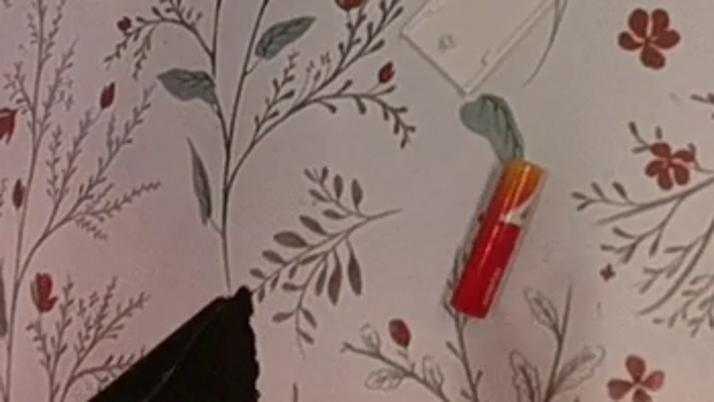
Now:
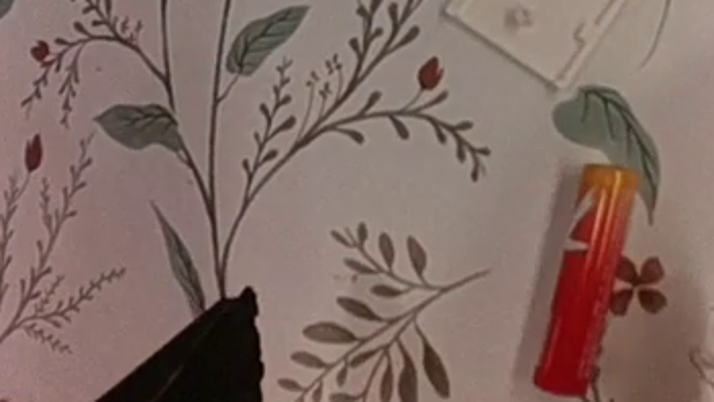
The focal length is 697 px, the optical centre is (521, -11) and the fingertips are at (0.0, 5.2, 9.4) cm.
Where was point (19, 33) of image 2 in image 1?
[109, 9]
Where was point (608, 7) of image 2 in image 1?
[507, 42]
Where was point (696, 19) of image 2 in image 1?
[567, 58]
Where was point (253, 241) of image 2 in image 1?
[252, 172]
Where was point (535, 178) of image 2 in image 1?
[441, 150]
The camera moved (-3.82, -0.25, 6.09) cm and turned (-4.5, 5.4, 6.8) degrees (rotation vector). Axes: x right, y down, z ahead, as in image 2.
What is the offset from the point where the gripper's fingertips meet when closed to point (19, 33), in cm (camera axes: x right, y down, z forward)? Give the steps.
Match in image 1: (109, 9)
Lens distortion: too large to triangulate
Depth ≈ 16.1 cm
Right of the camera ≈ -14.1 cm
Down from the camera ≈ 1.2 cm
Offset = (right, down, depth) − fingertips = (-14.1, 1.2, 16.1) − (0.0, 5.2, 9.4) = (-14.1, -4.0, 6.7) cm
Between the fingers? no
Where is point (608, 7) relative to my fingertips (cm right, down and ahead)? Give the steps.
Match in image 1: (507, 42)
Lens distortion: small
Corrected for the turn = (507, 42) rotated by (4.5, -5.4, -6.8) degrees = (444, -7)
Parallax in x = 444 − 608 = -164 px
Pixels from centre = 444 − 521 = -77 px
Depth = (focal length × move right − pixels from centre × move ahead) ÷ parallax = (697 × (-3.82) − (-77) × 6.09) ÷ (-164) = (-2662.54 − (-468.93)) ÷ (-164) = -2193.61 ÷ (-164) = 13.4 cm
Right of the camera = (x − centre x) × depth ÷ focal length = (608 − 521) × 13.4 ÷ 697 = 1.7 cm
Down from the camera = (y − centre y) × depth ÷ focal length = (7 − (-11)) × 13.4 ÷ 697 = 0.3 cm
Offset = (right, down, depth) − fingertips = (1.7, 0.3, 13.4) − (0.0, 5.2, 9.4) = (1.7, -4.9, 4.0) cm
Between the fingers? no
